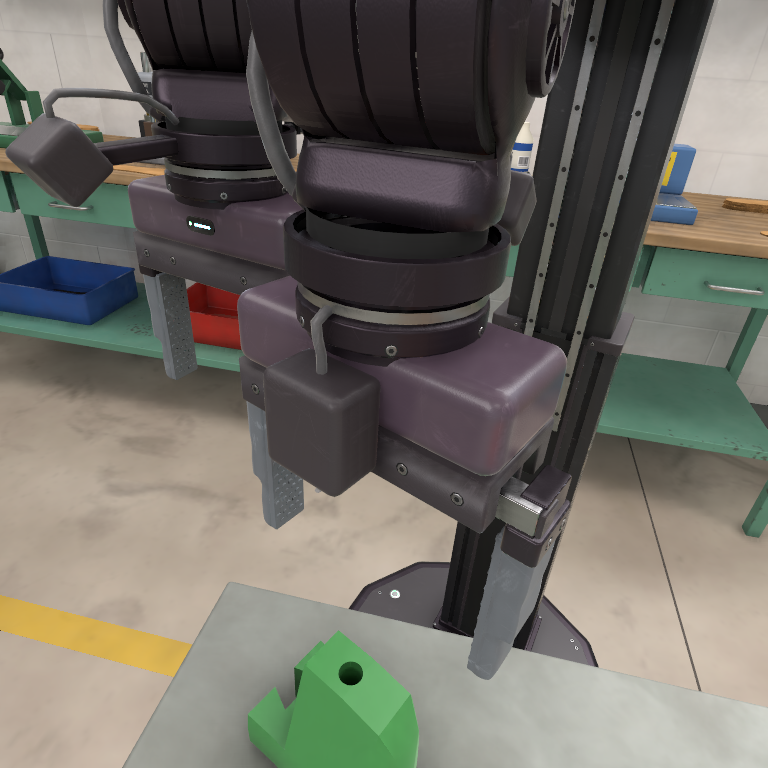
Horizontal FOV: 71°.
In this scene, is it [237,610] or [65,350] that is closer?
[237,610]

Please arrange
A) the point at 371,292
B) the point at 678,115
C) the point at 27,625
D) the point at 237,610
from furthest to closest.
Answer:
the point at 27,625 → the point at 678,115 → the point at 237,610 → the point at 371,292

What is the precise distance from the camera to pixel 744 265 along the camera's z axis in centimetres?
128.4

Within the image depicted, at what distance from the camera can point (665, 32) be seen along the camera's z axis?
49.6 cm

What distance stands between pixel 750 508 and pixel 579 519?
1.973 feet

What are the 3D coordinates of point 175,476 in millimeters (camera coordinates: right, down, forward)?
(-674, 299, 1744)

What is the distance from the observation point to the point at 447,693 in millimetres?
396

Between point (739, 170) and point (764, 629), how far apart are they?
1.381 meters

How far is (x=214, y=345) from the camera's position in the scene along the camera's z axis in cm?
188.3

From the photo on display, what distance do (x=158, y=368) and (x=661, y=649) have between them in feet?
6.736

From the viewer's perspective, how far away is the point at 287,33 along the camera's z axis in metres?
0.122

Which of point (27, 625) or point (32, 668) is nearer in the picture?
point (32, 668)

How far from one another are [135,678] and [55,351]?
5.590ft

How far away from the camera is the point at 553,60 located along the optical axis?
131 millimetres

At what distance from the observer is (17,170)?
1553mm

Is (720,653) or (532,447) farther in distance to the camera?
(720,653)

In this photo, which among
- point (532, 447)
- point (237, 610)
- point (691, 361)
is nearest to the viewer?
point (532, 447)

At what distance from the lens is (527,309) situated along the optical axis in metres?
0.686

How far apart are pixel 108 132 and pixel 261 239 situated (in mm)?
2344

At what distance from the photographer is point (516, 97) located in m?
0.126

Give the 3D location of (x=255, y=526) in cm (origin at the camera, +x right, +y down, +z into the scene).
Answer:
(-37.7, 41.8, 158.2)

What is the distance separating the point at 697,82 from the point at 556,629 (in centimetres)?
165.3

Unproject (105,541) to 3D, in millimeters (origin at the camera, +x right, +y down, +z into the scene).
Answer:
(-775, 438, 1502)
